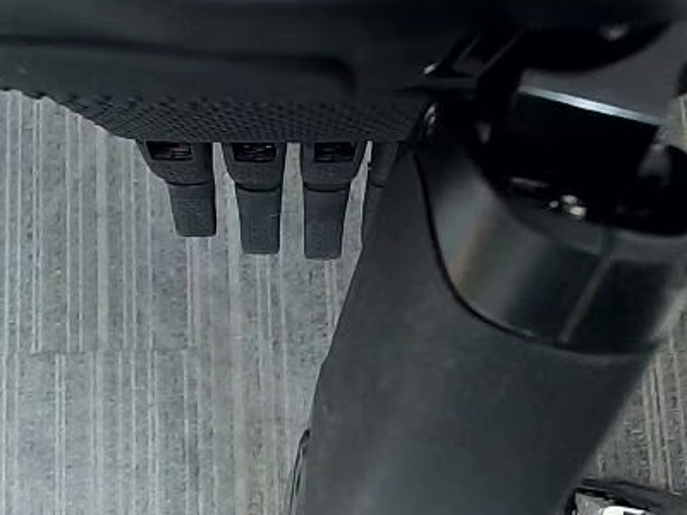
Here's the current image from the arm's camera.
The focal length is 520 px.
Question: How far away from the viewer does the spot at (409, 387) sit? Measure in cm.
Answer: That's 6.3 centimetres.

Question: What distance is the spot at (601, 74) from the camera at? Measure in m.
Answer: I'd estimate 0.054 metres.

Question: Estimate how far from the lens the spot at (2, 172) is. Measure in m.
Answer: It's roughly 0.573 metres from the lens.

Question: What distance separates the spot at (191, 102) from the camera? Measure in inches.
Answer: It's 2.8 inches away.

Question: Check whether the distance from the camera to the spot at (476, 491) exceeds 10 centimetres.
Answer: Nope.

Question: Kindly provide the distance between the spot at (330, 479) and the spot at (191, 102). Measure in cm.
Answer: Somewhere around 6.0 centimetres.

